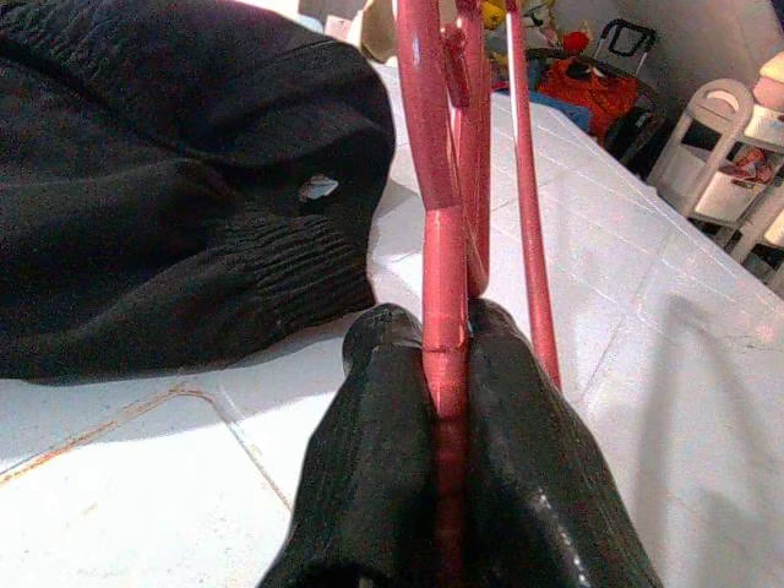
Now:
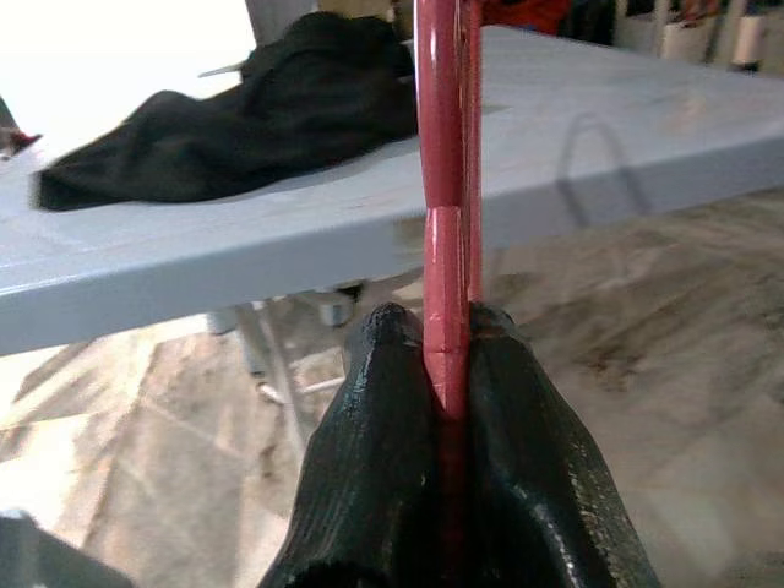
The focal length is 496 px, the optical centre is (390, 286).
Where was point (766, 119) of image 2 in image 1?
out of view
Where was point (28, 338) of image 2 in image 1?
out of view
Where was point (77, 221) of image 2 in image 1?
out of view
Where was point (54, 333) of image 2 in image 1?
out of view
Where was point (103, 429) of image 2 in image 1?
out of view
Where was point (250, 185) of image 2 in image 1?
out of view
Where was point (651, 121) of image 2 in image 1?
out of view
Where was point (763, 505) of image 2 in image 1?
out of view
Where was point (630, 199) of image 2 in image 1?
out of view
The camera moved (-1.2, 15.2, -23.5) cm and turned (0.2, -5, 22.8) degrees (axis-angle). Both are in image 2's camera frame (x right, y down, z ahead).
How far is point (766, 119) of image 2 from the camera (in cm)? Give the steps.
In image 1: out of view, so can't triangulate
Estimated depth ≈ 34.8 cm
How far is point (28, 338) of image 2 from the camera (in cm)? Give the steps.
In image 1: out of view, so can't triangulate
Estimated depth ≈ 28.2 cm
